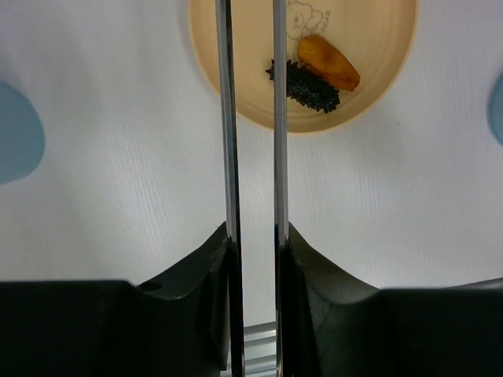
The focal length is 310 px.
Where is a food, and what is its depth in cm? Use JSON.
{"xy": [320, 56], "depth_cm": 27.4}
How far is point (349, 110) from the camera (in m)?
0.29
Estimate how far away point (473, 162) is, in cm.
33.1
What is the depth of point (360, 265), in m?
0.37
